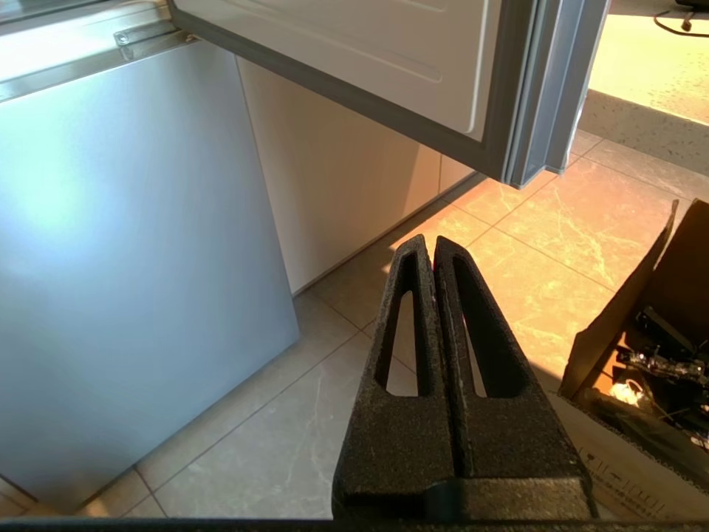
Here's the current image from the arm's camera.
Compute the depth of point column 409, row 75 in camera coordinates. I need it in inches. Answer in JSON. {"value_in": 15.7}
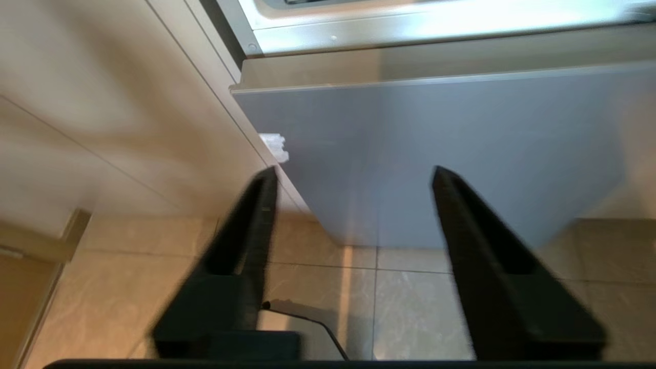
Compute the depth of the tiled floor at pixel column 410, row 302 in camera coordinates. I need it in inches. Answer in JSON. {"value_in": 39.6}
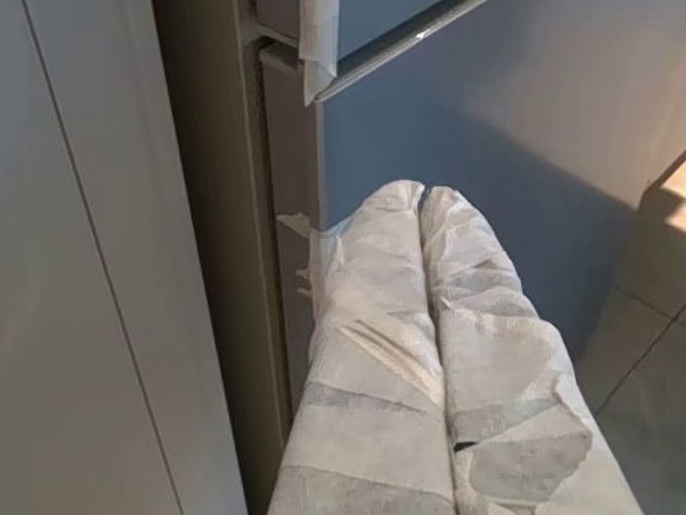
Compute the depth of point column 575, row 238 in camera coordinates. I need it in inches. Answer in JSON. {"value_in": 36.3}
